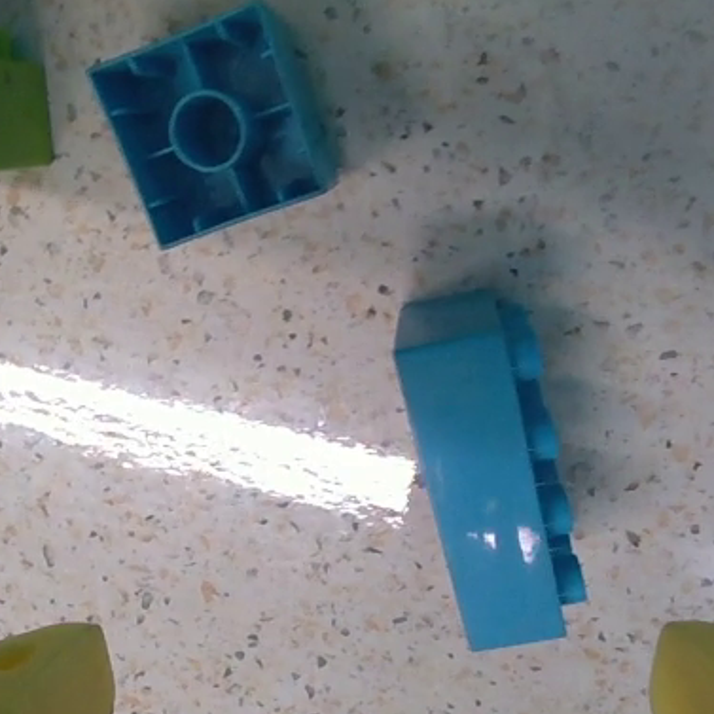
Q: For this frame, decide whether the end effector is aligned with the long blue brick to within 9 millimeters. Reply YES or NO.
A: NO
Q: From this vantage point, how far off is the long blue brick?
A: 130 millimeters
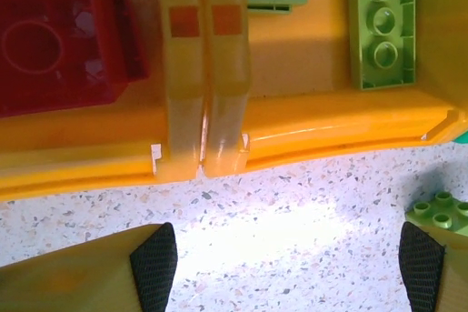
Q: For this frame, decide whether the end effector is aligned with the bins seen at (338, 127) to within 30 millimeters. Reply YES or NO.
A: YES
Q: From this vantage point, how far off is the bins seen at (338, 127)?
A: 138 millimeters
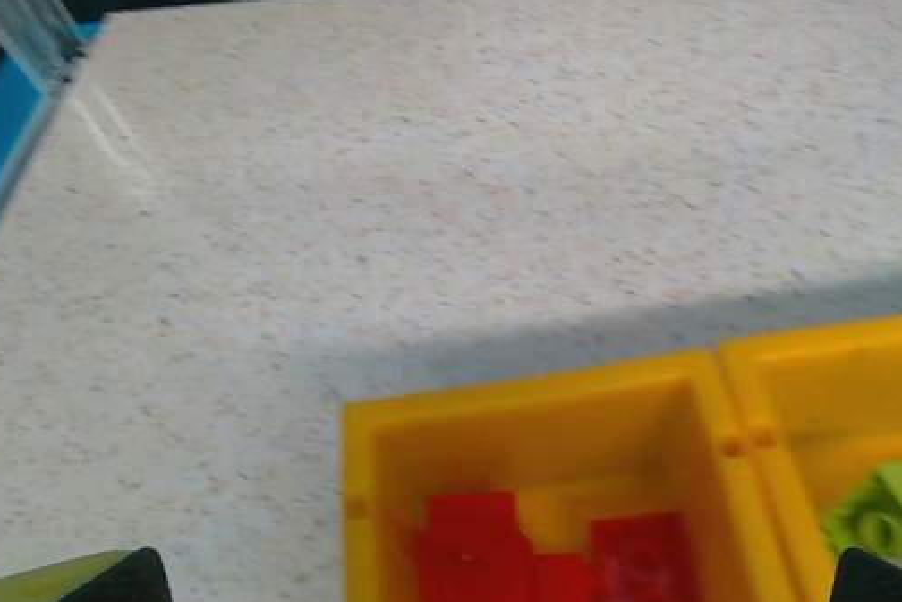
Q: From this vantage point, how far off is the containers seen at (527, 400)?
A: 223 millimeters
